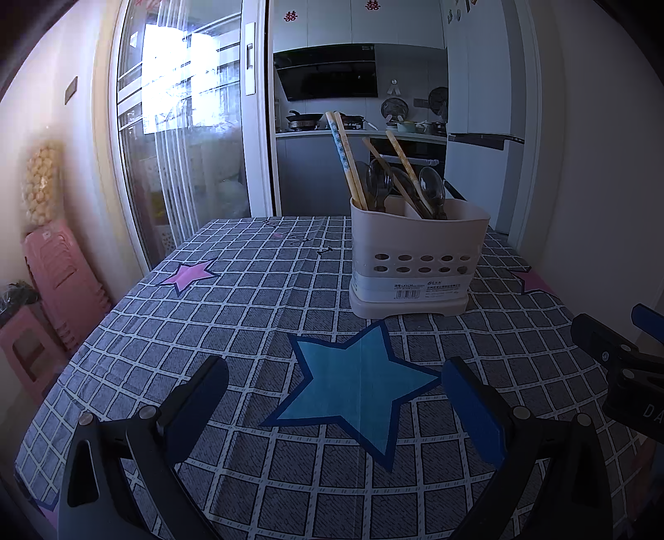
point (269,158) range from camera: 58.2 centimetres
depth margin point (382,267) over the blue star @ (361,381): 4.0 centimetres
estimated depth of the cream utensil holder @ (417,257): 25.7 centimetres
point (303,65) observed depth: 168.0 centimetres
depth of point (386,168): 28.6 centimetres
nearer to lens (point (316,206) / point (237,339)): Point (237,339)
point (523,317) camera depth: 28.5 centimetres
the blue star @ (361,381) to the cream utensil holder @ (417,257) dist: 13.8 centimetres
